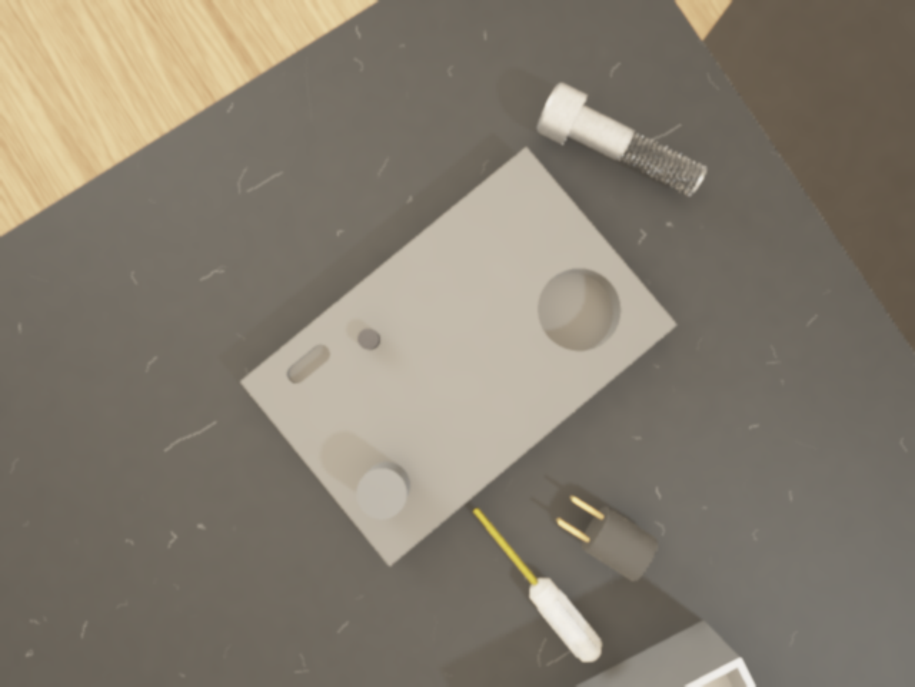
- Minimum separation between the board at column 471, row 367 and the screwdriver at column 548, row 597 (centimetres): 0.7
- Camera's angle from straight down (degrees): 3
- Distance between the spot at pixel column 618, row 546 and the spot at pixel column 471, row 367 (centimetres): 10.7
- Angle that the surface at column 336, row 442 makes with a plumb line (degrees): 90
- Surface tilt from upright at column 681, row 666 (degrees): 0
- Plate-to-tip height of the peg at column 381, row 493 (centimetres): 1.9
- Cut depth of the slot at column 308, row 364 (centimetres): 0.4
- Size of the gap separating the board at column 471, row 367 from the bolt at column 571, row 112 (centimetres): 1.2
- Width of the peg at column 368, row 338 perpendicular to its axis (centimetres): 1.0
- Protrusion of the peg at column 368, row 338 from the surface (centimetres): 0.6
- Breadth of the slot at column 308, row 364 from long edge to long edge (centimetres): 0.9
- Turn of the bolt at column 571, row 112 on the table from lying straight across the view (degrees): 27
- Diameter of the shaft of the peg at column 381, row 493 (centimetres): 2.2
